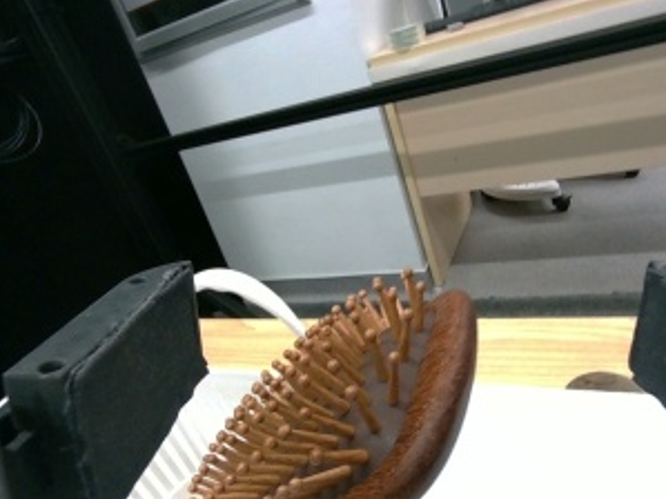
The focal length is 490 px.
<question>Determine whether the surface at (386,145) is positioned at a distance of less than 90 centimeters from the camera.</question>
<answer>Nope.</answer>
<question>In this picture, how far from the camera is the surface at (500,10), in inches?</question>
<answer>50.6 inches.</answer>
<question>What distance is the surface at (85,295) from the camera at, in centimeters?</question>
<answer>147.3 centimeters.</answer>
